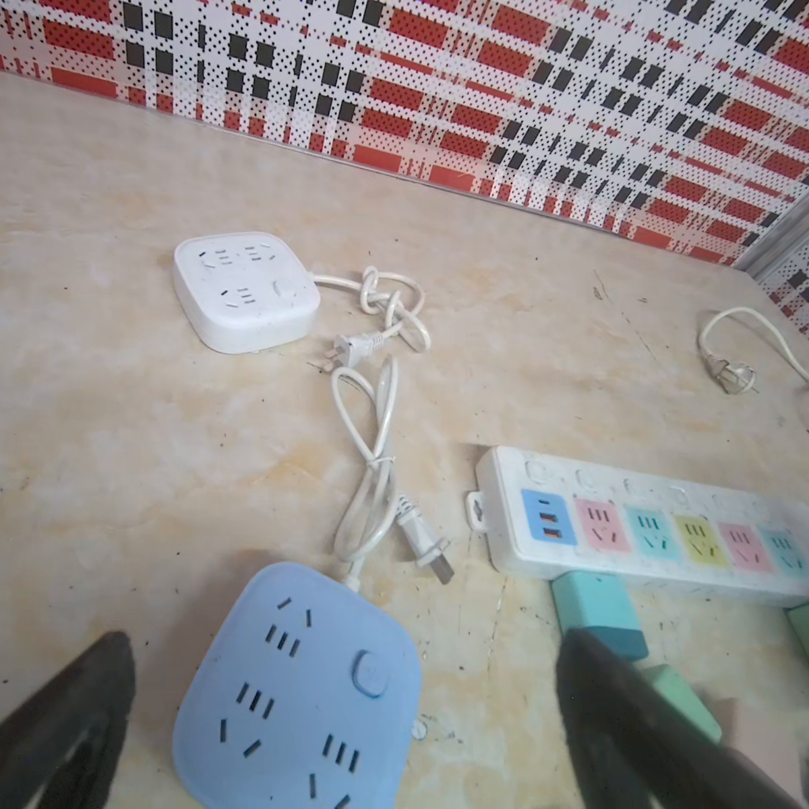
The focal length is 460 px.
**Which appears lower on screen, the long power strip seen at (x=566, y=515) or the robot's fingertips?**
the robot's fingertips

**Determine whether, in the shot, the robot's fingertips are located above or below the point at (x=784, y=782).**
above

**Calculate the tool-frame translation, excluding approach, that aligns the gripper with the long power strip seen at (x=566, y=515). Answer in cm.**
right 15.0 cm, then down 11.4 cm

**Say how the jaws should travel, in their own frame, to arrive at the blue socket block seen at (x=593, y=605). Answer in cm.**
right 15.2 cm, then down 13.9 cm, then forward 13.0 cm

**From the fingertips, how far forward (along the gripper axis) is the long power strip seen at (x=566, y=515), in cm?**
17.6 cm

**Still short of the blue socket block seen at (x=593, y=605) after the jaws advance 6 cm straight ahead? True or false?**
true

